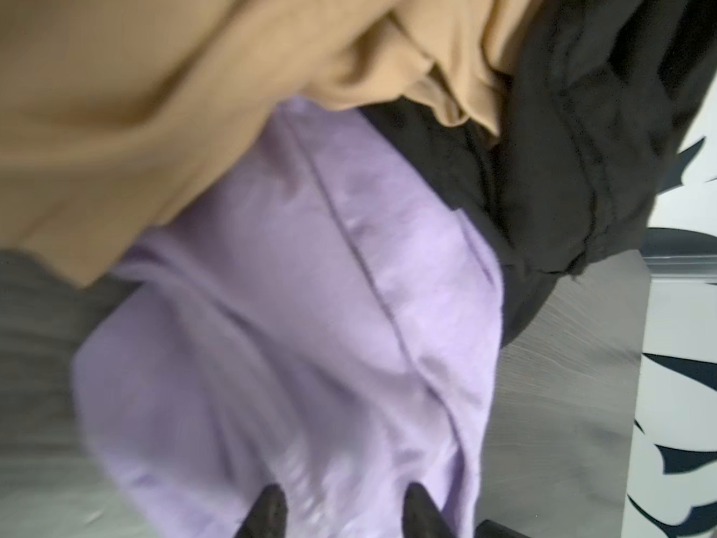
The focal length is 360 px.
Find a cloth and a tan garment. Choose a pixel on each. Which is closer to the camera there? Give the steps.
Cloth: pixel (293, 358), depth ≈ 10.2 cm
Tan garment: pixel (56, 114), depth ≈ 5.7 cm
Comparison: 5.7 < 10.2
Answer: tan garment
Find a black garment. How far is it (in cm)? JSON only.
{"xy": [619, 57], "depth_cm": 12.0}
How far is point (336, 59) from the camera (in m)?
0.09
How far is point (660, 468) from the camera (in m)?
0.61
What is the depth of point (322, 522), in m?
0.10
